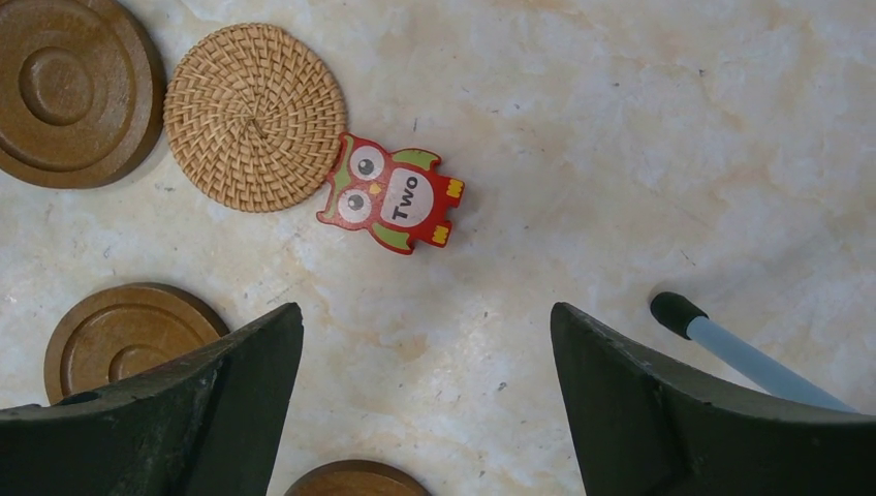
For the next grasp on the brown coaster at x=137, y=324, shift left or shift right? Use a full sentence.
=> To center on the brown coaster at x=137, y=324, the arm must translate left.
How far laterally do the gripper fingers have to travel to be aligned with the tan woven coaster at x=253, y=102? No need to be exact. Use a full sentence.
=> Centering the tool tip on the tan woven coaster at x=253, y=102 calls for a sideways translation of 95 mm to the left.
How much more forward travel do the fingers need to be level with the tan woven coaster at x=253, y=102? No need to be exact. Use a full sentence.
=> In the gripper's forward direction, the gap from the tips to the tan woven coaster at x=253, y=102 measures 135 mm.
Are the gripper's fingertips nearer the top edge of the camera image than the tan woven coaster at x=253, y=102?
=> No.
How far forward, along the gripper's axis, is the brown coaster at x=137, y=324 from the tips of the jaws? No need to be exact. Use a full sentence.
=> Looking down the gripper's axis, the fingertips are behind the brown coaster at x=137, y=324 by 50 mm.
